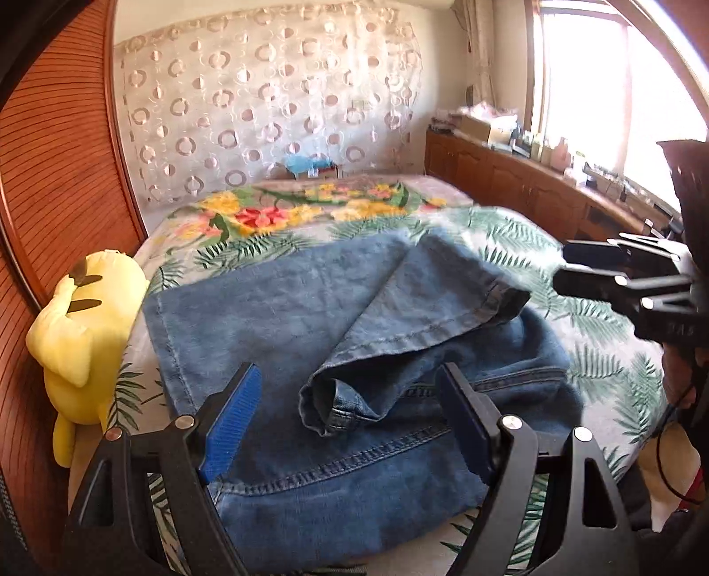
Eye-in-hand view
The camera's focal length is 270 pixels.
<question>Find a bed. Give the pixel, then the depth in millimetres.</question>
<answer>(510, 231), 411mm</answer>
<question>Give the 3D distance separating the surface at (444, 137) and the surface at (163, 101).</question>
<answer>approx 2096mm</answer>
